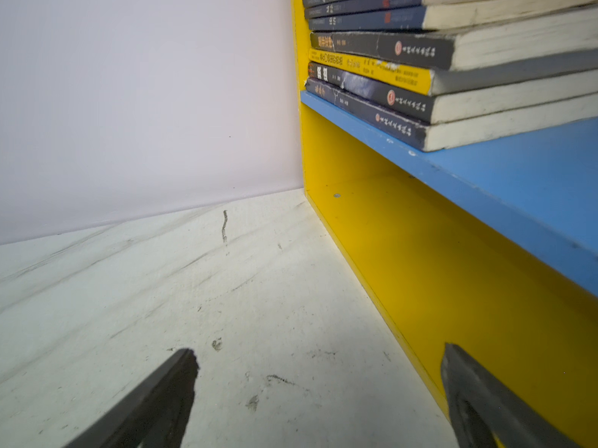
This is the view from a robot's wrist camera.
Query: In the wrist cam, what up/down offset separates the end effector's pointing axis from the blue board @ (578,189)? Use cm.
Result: 4.8 cm up
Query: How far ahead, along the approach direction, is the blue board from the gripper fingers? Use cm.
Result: 3.6 cm
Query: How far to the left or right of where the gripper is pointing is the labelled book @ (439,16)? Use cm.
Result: 6.4 cm to the right
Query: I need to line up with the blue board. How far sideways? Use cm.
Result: 11.0 cm to the right
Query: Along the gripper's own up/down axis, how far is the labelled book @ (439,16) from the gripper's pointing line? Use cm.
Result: 11.2 cm up
